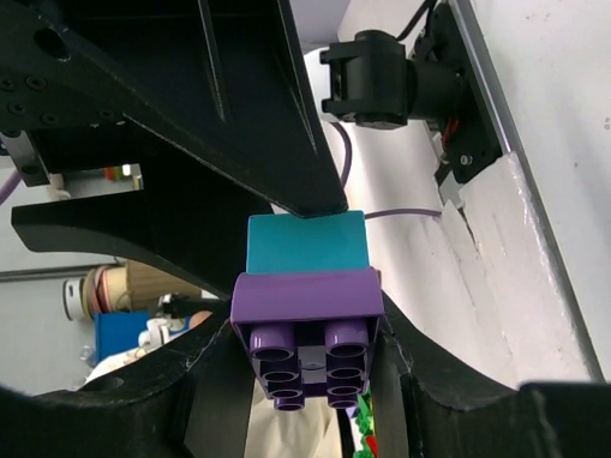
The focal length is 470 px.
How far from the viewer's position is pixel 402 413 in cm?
6.6

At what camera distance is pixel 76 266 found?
2.577 metres

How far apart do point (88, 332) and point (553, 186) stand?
2.591m

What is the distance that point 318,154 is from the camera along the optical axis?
0.404 ft

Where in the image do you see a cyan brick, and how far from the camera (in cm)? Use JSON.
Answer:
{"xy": [305, 243], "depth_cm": 12.5}

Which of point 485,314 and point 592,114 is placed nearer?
point 592,114

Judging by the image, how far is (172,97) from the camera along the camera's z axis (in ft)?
0.414

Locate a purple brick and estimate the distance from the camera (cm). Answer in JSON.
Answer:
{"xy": [305, 307], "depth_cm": 10.6}

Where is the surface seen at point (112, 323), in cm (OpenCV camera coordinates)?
(-93.0, 45.5, 231.1)

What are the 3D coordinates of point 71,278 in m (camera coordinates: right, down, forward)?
(-1.232, 0.263, 2.538)

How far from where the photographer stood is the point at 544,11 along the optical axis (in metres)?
0.395

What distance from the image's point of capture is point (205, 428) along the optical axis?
81 millimetres

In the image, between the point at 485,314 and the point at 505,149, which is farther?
the point at 485,314

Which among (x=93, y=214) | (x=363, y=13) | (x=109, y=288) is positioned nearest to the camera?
(x=93, y=214)

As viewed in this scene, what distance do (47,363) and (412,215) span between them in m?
2.456

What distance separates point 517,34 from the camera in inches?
16.80

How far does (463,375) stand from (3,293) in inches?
114.90

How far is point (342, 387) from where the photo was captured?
0.429ft

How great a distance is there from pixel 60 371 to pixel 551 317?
2.630m
